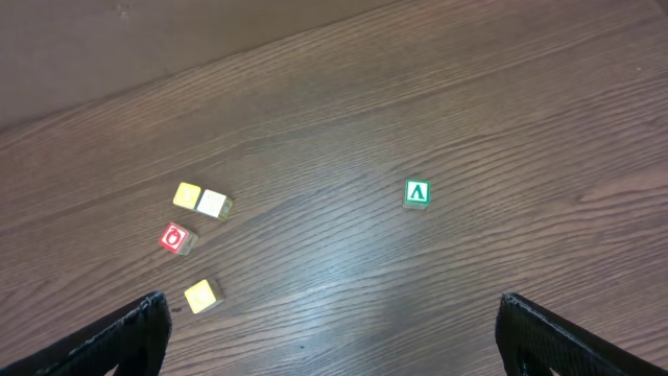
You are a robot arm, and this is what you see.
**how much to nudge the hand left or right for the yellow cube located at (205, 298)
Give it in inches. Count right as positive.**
-5.9

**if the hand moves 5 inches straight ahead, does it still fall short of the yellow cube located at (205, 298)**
Yes

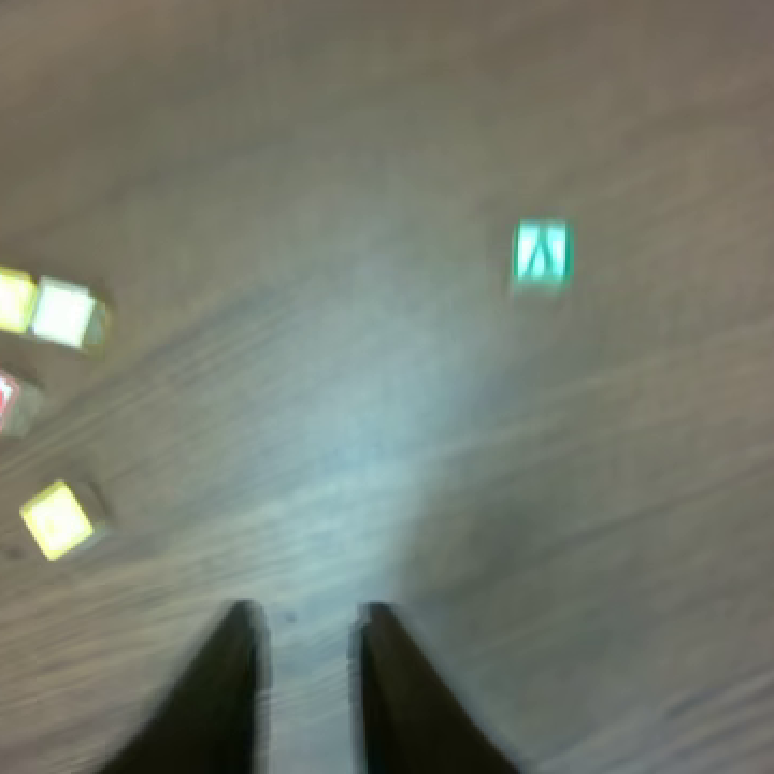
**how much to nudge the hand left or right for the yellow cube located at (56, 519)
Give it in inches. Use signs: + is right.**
-5.3

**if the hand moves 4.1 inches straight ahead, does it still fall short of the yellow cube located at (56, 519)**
Yes

